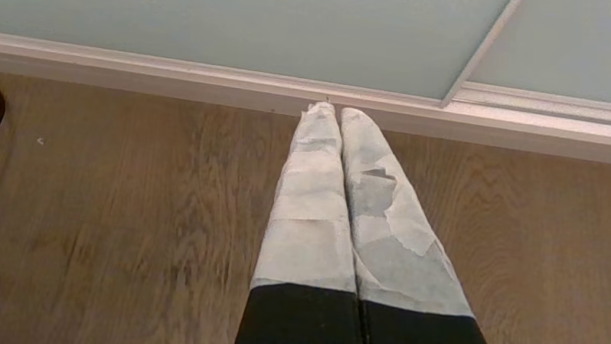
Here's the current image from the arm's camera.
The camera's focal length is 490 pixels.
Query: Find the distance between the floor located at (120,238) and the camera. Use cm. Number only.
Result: 70.3
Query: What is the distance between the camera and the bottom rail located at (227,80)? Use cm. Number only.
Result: 75.5
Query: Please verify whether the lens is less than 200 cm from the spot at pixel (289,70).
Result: yes
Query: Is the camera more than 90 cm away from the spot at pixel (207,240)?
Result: no
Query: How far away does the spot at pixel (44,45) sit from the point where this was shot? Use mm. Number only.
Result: 734
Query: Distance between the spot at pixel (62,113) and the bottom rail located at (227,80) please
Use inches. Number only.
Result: 10.6
